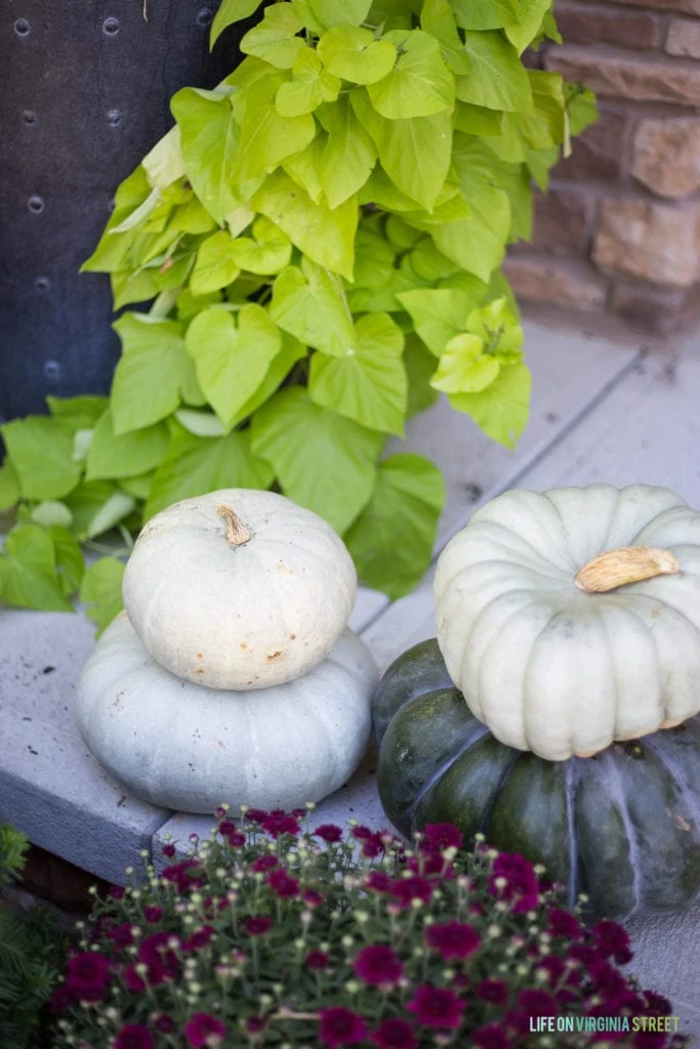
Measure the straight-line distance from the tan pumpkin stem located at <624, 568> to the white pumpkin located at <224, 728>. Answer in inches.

14.9 in.

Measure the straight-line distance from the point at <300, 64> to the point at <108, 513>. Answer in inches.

21.5 in.

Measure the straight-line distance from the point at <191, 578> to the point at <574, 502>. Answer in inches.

13.4 in.

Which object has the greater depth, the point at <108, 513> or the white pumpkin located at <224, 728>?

The point at <108, 513>.

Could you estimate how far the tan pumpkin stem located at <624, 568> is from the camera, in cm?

144.2 cm.

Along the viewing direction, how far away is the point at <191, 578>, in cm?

152.5 cm.

